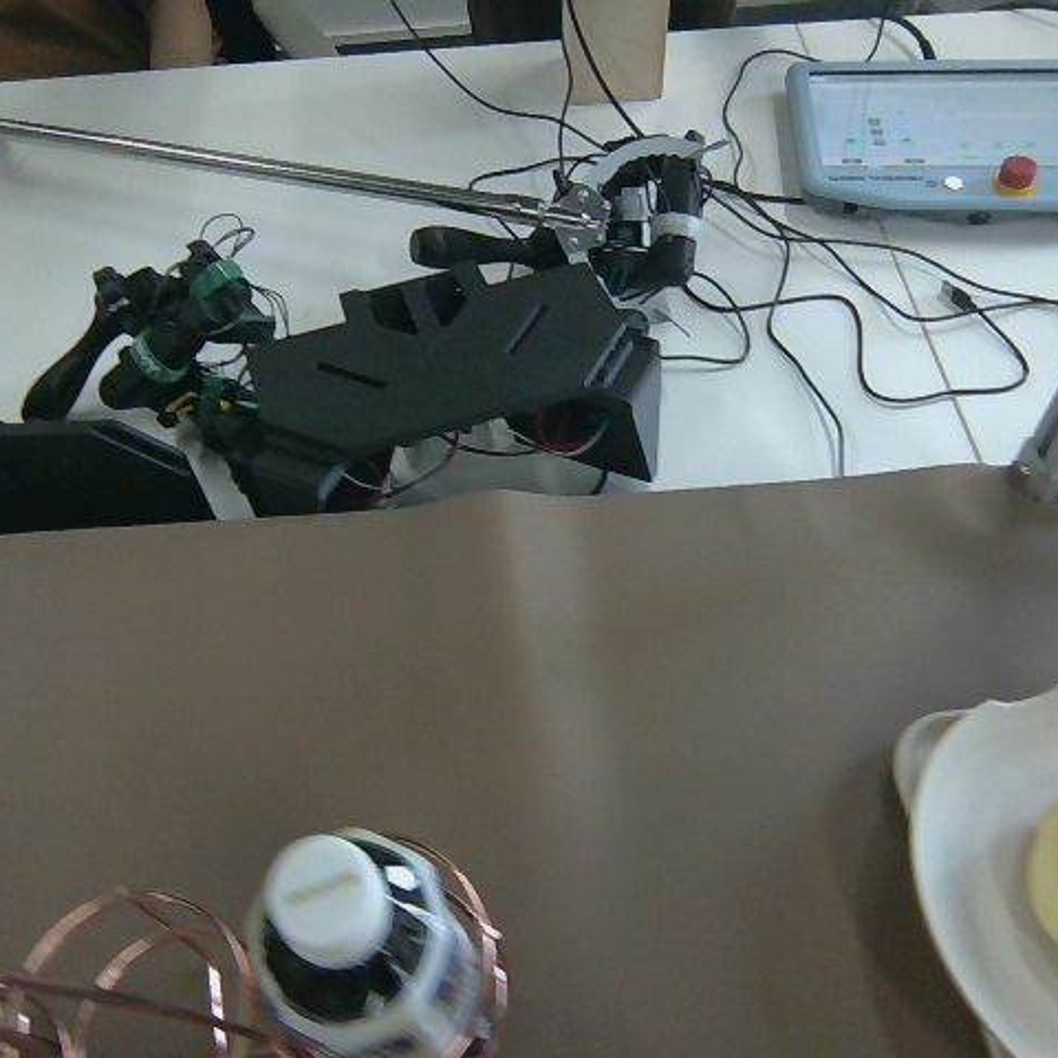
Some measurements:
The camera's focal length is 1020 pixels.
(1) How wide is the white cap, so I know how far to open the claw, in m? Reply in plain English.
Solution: The real width of the white cap is roughly 0.036 m.
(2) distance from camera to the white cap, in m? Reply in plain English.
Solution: Relative to the camera, the white cap sits at a depth of 0.273 m.
